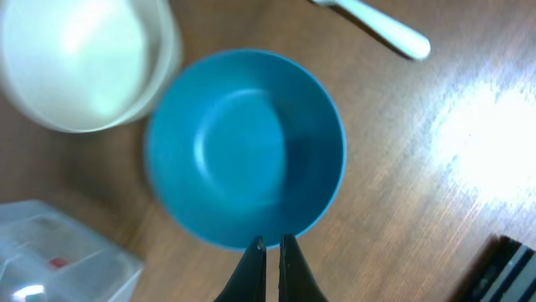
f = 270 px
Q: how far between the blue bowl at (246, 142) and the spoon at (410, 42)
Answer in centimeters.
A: 19.0 centimeters
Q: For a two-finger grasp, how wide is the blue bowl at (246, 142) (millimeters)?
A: 178 millimeters
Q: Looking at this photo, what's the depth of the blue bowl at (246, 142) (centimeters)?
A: 28.9 centimeters
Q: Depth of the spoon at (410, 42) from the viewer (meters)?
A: 0.264 meters
